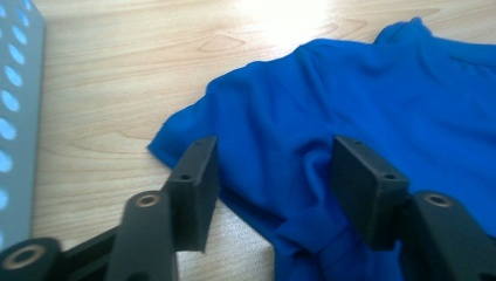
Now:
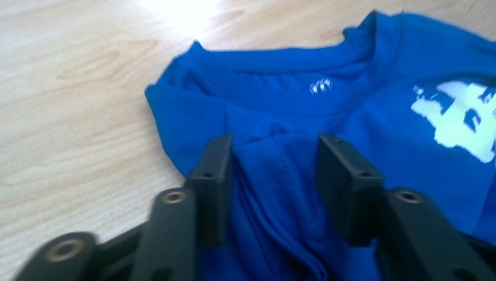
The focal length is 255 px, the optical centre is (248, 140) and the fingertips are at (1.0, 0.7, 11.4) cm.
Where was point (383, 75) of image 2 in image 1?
out of view
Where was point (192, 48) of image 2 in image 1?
[413, 22]
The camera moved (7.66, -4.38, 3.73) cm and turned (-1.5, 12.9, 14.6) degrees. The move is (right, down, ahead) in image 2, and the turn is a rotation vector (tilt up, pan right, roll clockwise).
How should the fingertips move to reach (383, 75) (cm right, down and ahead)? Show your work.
In image 1: out of view, so can't triangulate
Estimated depth: about 15.7 cm
Right of the camera = (x - centre x) * depth / focal length = (383 - 248) * 15.7 / 255 = 8.3 cm
Down from the camera = (y - centre y) * depth / focal length = (75 - 140) * 15.7 / 255 = -4.0 cm
Offset = (right, down, depth) - fingertips = (8.3, -4.0, 15.7) - (1.0, 0.7, 11.4) = (7.3, -4.7, 4.3) cm
Between the fingers? no
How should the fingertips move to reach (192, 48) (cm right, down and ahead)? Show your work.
In image 1: (413, 22)
Lens distortion: small
Corrected for the turn = (413, 22) rotated by (1.5, -12.9, -14.6) degrees = (312, -2)
Parallax in x = 312 - 192 = 120 px
Pixels from centre = 312 - 248 = 64 px
Depth = (focal length * move right - pixels from centre * move ahead) / parallax = (255 * 7.66 - 64 * 3.73) / 120 = (1953.3 - 238.72) / 120 = 1714.58 / 120 = 14.3 cm
Right of the camera = (x - centre x) * depth / focal length = (192 - 248) * 14.3 / 255 = -3.1 cm
Down from the camera = (y - centre y) * depth / focal length = (48 - 140) * 14.3 / 255 = -5.2 cm
Offset = (right, down, depth) - fingertips = (-3.1, -5.2, 14.3) - (1.0, 0.7, 11.4) = (-4.1, -5.9, 2.9) cm
Between the fingers? no
